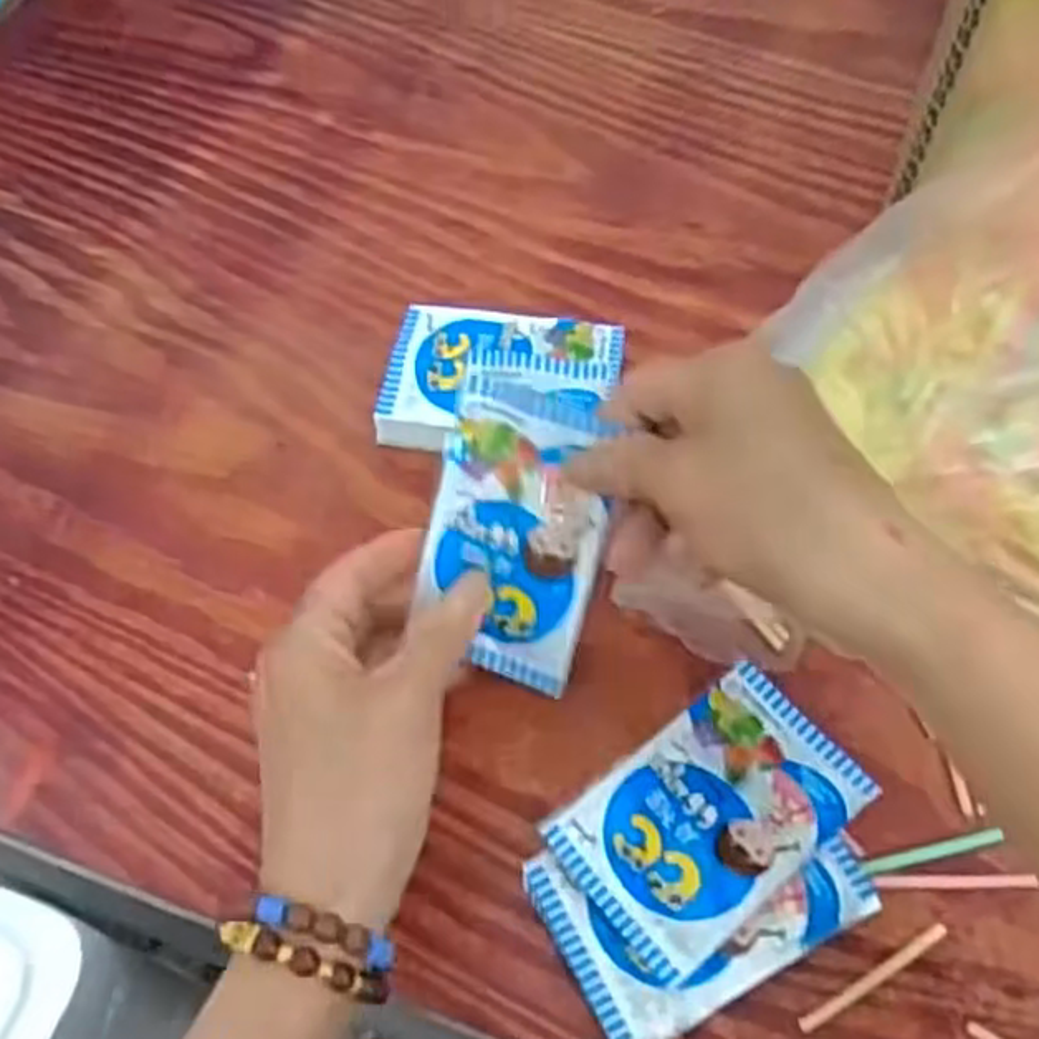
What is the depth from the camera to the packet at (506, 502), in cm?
38.7
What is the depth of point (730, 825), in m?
0.375
